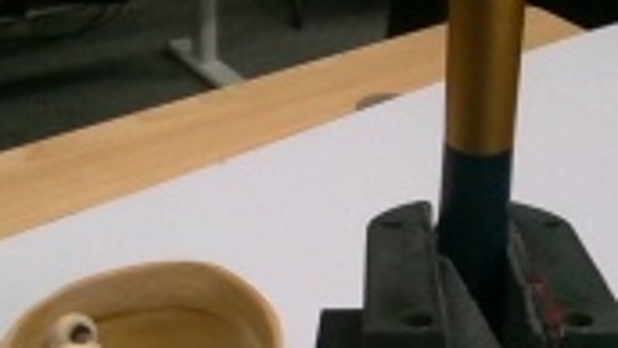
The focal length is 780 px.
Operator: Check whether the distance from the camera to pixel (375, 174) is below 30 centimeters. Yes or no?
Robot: no
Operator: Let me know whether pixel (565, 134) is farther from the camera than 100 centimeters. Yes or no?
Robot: no
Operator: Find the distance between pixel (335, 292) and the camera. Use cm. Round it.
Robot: In this image, the depth of pixel (335, 292) is roughly 35 centimeters.
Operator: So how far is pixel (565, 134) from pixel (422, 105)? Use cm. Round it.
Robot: Pixel (565, 134) and pixel (422, 105) are 9 centimeters apart.
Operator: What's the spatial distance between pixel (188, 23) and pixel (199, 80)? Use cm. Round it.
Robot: Going straight from pixel (188, 23) to pixel (199, 80) covers 31 centimeters.
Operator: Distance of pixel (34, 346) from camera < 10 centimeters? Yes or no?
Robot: no
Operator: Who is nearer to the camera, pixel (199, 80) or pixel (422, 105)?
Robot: Between pixel (199, 80) and pixel (422, 105), the one more in the foreground is pixel (422, 105).
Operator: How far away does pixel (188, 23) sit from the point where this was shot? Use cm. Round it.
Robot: The range from the camera to pixel (188, 23) is 218 centimeters.
